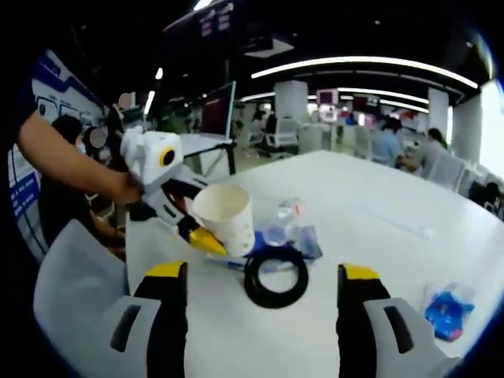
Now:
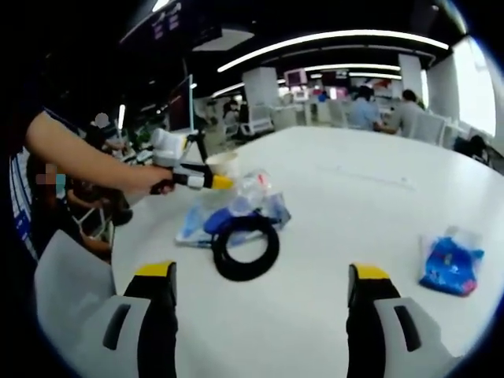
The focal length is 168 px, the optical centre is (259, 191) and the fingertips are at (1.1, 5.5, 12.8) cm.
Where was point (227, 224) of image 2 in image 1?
[262, 251]
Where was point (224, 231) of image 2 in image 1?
[258, 258]
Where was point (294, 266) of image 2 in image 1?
[320, 303]
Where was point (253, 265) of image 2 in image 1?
[282, 296]
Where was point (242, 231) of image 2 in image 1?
[275, 260]
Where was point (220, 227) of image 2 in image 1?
[255, 253]
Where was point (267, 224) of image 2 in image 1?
[299, 258]
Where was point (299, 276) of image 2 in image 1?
[322, 311]
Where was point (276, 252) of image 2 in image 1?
[304, 286]
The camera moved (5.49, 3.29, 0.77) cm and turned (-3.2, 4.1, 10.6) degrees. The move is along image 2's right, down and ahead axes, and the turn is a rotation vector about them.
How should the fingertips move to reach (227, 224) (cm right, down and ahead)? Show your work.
In image 1: (262, 251)
Lens distortion: small
Corrected for the turn = (262, 251) rotated by (3.2, -4.1, -10.6) degrees = (260, 240)
Shift in x = 260 - 227 = 33 px
Pixels from centre = 260 - 259 = 1 px
Depth = (focal length * move right - pixels from centre * move ahead) / shift = (168 * 5.49 - 1 * 0.77) / 33 = (922.32 - 0.77) / 33 = 921.55 / 33 = 27.9 cm
Right of the camera = (x - centre x) * depth / focal length = (227 - 259) * 27.9 / 168 = -5.3 cm
Down from the camera = (y - centre y) * depth / focal length = (224 - 191) * 27.9 / 168 = 5.5 cm
Offset = (right, down, depth) - fingertips = (-5.3, 5.5, 27.9) - (1.1, 5.5, 12.8) = (-6.4, 0.0, 15.1) cm
Is that point where the fingertips would close? no
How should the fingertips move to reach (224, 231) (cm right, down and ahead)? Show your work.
In image 1: (258, 258)
Lens distortion: too large to triangulate
Depth by eye: about 26.9 cm
Right of the camera: about -5.9 cm
Down from the camera: about 6.8 cm
Offset = (right, down, depth) - fingertips = (-5.9, 6.8, 26.9) - (1.1, 5.5, 12.8) = (-7.0, 1.3, 14.1) cm
Is that point where the fingertips would close? no
